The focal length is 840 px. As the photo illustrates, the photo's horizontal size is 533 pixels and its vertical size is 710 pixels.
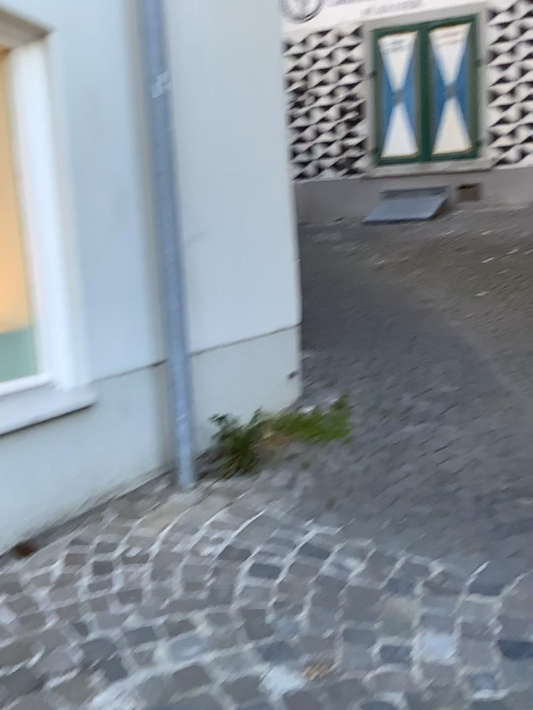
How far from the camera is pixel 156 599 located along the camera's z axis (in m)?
2.31

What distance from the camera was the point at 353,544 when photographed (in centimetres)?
264

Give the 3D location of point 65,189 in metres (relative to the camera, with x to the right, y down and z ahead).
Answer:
(-0.64, -0.53, 2.68)

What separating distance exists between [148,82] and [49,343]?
0.97 m

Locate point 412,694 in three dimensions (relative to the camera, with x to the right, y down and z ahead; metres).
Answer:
(0.33, 0.78, 1.94)

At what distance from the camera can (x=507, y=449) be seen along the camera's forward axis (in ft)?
10.9

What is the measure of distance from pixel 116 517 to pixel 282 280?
124 cm

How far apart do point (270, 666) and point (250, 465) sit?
4.15 ft

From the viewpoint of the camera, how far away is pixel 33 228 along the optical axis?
268 centimetres

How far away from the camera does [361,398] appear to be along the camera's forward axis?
152 inches

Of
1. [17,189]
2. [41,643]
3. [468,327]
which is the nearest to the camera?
[41,643]

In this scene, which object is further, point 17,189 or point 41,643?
point 17,189

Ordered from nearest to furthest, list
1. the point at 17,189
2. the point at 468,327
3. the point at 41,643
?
1. the point at 41,643
2. the point at 17,189
3. the point at 468,327

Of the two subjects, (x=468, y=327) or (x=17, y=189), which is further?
(x=468, y=327)

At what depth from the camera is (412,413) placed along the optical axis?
3.69 m

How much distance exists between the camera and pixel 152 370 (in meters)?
3.06

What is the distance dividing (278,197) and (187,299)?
27.1 inches

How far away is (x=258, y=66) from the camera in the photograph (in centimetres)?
340

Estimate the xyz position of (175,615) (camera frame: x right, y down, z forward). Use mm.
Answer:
(-240, 690, 2232)

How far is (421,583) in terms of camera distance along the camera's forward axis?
2.40 meters

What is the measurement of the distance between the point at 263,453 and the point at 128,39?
159 centimetres

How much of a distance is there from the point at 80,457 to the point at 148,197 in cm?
93
